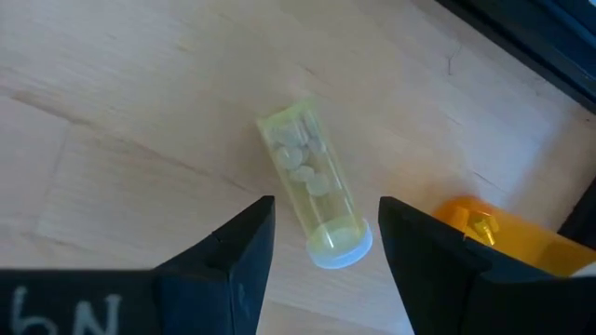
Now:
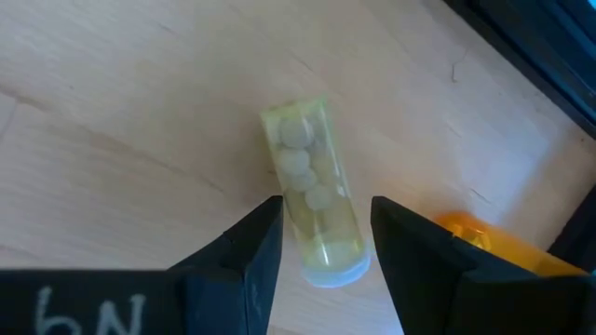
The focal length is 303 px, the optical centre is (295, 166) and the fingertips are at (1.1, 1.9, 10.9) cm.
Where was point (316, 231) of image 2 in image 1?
[318, 221]
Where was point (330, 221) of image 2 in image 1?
[331, 212]
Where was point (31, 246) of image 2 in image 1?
[82, 240]
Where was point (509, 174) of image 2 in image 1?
[513, 157]
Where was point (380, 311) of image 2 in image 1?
[388, 291]
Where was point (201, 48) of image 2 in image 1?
[212, 63]
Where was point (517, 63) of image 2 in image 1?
[513, 52]
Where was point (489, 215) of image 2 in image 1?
[494, 198]
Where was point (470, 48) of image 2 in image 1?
[465, 41]
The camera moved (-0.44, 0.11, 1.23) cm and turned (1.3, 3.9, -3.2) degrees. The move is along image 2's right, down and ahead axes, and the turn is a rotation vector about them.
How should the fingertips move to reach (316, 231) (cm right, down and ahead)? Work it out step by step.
Match in image 1: (318, 221)
Lens distortion: small, but the parallax is too slight for a reliable depth
Depth by eye ~ 11.1 cm
Right of the camera = (x - centre x) * depth / focal length = (316 - 295) * 11.1 / 303 = 0.8 cm
Down from the camera = (y - centre y) * depth / focal length = (231 - 166) * 11.1 / 303 = 2.4 cm
From the fingertips = (right, down, depth) - fingertips = (0.8, 2.4, 11.1) - (1.1, 1.9, 10.9) = (-0.3, 0.5, 0.2) cm
Would closing now pinch that exact spot? yes
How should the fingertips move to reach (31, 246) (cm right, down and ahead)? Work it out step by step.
Match in image 1: (82, 240)
Lens distortion: small, but the parallax is too slight for a reliable depth
Depth by eye ~ 9.3 cm
Right of the camera = (x - centre x) * depth / focal length = (31 - 295) * 9.3 / 303 = -8.1 cm
Down from the camera = (y - centre y) * depth / focal length = (246 - 166) * 9.3 / 303 = 2.5 cm
From the fingertips = (right, down, depth) - fingertips = (-8.1, 2.5, 9.3) - (1.1, 1.9, 10.9) = (-9.2, 0.6, -1.6) cm
Would closing now pinch that exact spot? no
